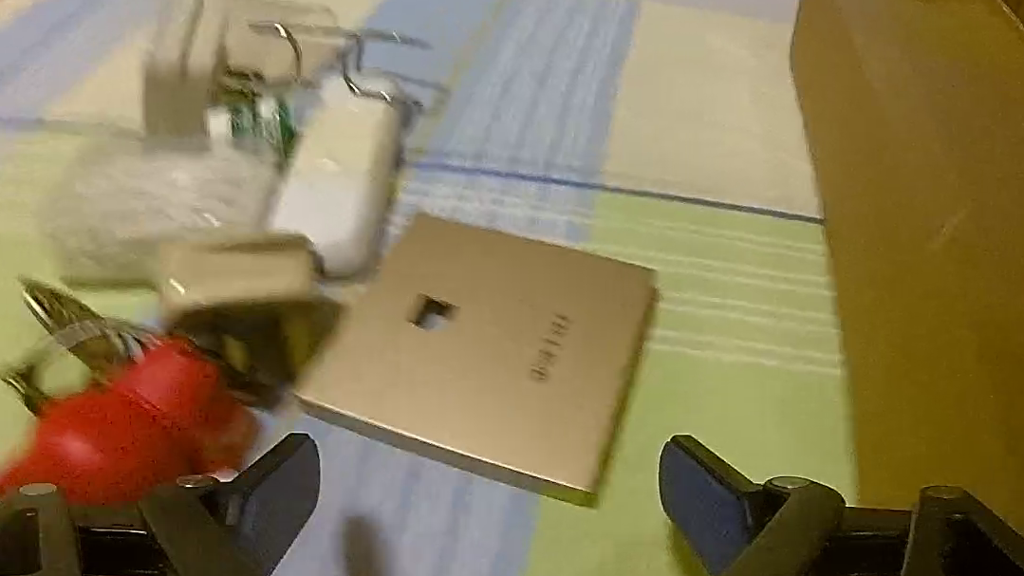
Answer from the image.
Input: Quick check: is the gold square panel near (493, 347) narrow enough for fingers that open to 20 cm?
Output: Yes.
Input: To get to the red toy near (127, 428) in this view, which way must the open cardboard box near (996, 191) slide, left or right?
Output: left
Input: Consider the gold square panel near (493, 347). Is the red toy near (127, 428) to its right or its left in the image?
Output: left
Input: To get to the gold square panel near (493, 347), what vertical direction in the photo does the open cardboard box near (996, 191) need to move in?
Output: down
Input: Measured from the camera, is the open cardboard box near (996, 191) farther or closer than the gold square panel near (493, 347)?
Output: closer
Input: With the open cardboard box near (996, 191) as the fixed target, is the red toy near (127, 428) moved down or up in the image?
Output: up
